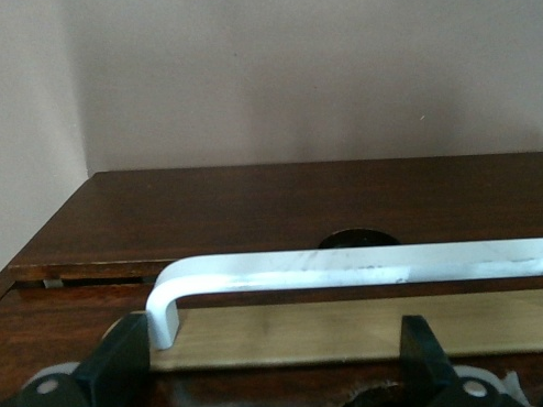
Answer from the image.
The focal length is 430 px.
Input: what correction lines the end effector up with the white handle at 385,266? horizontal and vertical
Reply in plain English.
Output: In the wrist camera view, aligning the jaws with the white handle at 385,266 takes a move of 37 millimeters to the right and 36 millimeters up.
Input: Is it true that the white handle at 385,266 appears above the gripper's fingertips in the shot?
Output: Yes.
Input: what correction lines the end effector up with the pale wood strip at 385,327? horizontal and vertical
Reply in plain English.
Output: In the wrist camera view, aligning the jaws with the pale wood strip at 385,327 takes a move of 41 millimeters to the right and 9 millimeters up.
